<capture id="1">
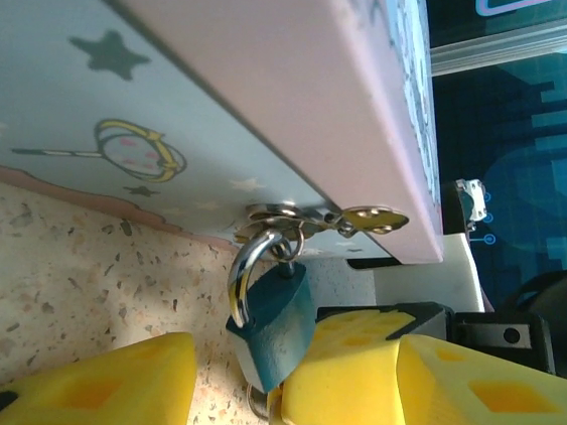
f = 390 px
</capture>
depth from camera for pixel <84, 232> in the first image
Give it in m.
0.092 m
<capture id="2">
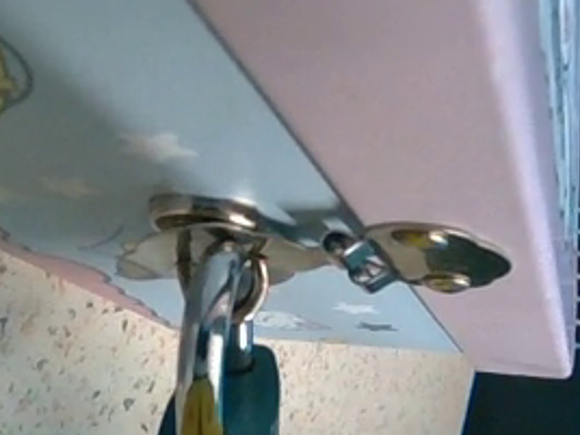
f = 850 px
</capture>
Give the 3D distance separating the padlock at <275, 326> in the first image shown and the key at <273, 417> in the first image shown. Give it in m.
0.037 m
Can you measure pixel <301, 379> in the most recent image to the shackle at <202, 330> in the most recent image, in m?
0.231 m
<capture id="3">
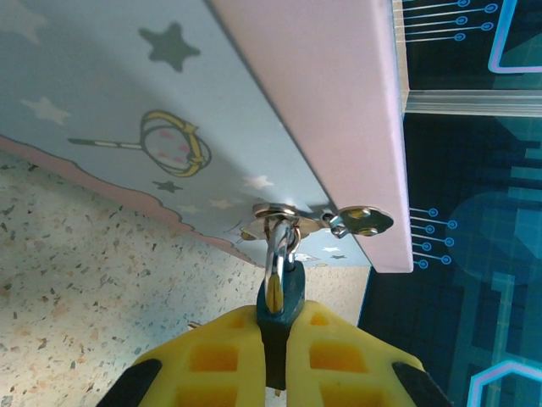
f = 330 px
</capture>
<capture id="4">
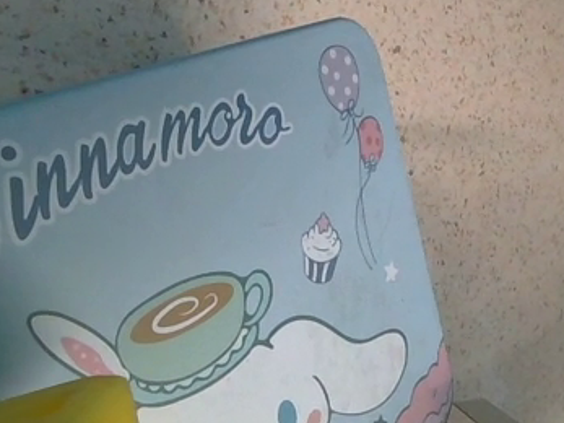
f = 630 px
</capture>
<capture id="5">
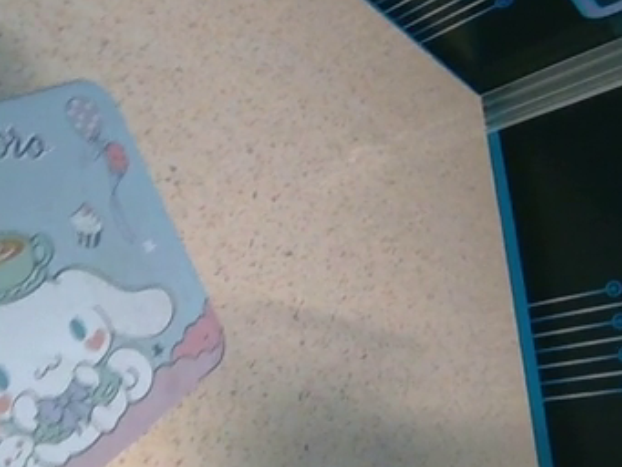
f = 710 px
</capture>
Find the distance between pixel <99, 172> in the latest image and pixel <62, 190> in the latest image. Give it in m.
0.020 m
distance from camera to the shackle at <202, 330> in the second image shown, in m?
0.080 m
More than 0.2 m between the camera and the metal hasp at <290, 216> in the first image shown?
no
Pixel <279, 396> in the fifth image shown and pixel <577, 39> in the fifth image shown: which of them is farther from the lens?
pixel <577, 39> in the fifth image shown
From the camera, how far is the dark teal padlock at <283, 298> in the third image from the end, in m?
0.078 m
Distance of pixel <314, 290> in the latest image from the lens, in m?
0.499 m
